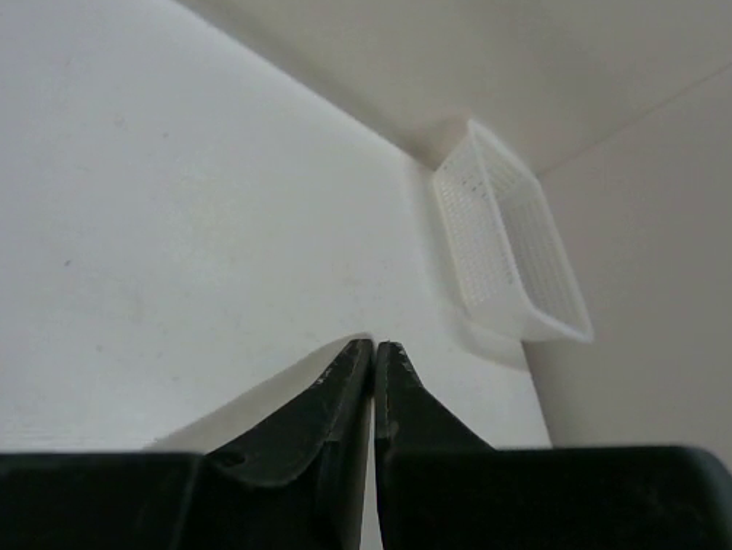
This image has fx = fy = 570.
**Range to the spot at [464, 156]? Reply in plain English.**
It's roughly 0.865 m from the lens.

**Range to the spot at [249, 201]? Reply in plain English.**
It's roughly 0.572 m from the lens.

**Range to the spot at [197, 60]? Reply in plain English.**
It's roughly 0.608 m from the lens.

**Range to the spot at [25, 320]? Reply in plain English.**
It's roughly 0.366 m from the lens.

**Range to the spot at [575, 383]? Reply in plain English.**
It's roughly 0.894 m from the lens.

**Range to the spot at [480, 389]? Reply in plain English.**
It's roughly 0.753 m from the lens.

**I need to know if the spot at [693, 470] is closer than 0.054 m to the camera. Return a boolean.**
True

